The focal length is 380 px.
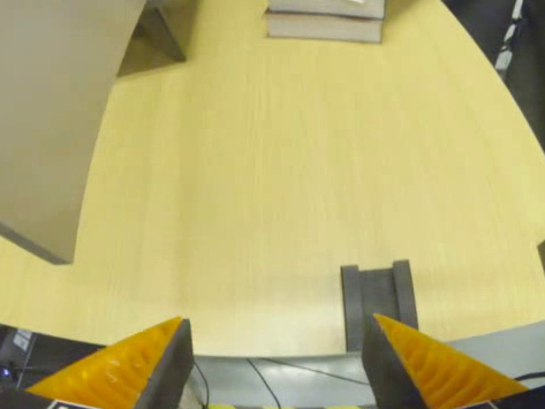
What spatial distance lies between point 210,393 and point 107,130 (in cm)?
87.1

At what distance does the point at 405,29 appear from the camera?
429 millimetres

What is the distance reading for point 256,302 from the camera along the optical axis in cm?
27.5

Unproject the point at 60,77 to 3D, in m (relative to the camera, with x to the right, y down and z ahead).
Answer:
(-0.132, -0.087, 0.189)

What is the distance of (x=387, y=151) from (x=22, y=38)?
30.7 cm

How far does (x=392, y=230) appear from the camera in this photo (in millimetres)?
286

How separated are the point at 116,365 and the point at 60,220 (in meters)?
0.110

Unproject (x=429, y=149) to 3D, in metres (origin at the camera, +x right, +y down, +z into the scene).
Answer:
(0.147, -0.057, 0.321)

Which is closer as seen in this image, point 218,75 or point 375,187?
point 375,187

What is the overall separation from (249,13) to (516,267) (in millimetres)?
517

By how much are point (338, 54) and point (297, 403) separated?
37.12 inches

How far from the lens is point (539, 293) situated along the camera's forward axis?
23.0 centimetres

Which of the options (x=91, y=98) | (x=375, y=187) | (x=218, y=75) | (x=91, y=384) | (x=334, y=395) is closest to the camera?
(x=91, y=384)

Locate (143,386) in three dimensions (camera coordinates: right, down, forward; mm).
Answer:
(-39, 63, 95)

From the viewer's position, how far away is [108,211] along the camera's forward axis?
0.345 m

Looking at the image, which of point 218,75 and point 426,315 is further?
point 218,75

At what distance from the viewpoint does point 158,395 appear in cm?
9.7

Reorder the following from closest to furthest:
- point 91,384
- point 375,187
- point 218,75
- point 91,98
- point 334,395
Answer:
point 91,384 < point 91,98 < point 375,187 < point 218,75 < point 334,395

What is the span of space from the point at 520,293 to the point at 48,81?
0.368 metres

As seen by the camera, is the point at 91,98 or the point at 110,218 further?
the point at 110,218

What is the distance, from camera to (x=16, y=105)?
0.149m

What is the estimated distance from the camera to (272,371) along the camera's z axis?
3.038 ft

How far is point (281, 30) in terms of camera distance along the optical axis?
0.442m
